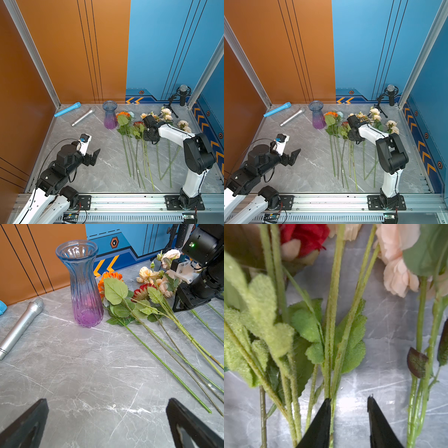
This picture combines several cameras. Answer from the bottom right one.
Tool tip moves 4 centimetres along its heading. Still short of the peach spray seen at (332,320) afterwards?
no
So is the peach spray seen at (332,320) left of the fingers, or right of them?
left
